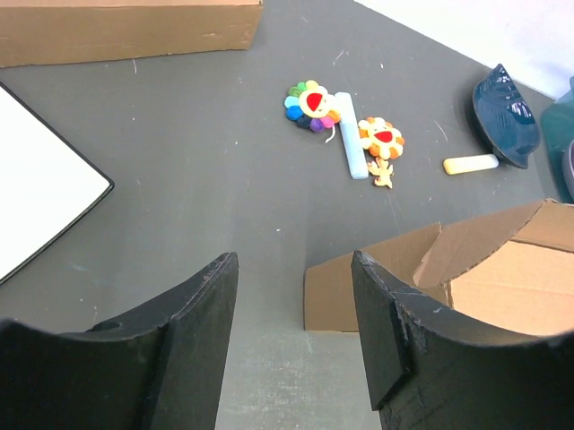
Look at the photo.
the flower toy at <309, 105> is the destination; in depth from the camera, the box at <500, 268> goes farther
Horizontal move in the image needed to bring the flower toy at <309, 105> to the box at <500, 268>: right.
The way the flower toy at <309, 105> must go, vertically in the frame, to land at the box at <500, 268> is down.
